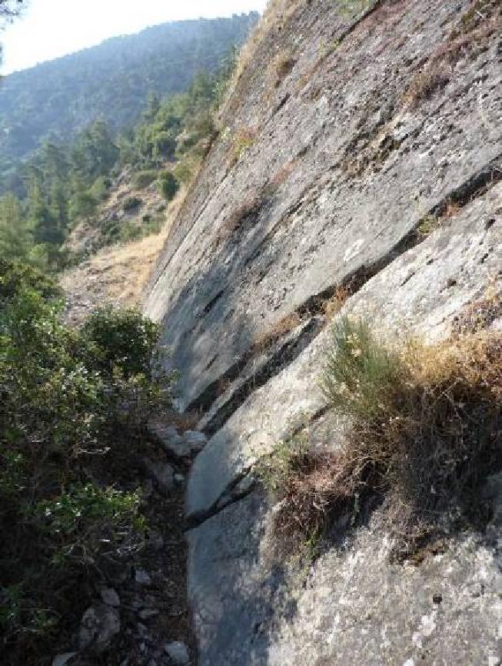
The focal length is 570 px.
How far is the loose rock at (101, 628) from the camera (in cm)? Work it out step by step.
Edge pixels: (99, 603), (99, 652)
Actual size ≈ 33.2 cm
Apparent size = 652 - 603 = 49 px
Distance from the camera = focal length · actual size / apparent size = 570 · 33.2 / 49 = 386.2 cm
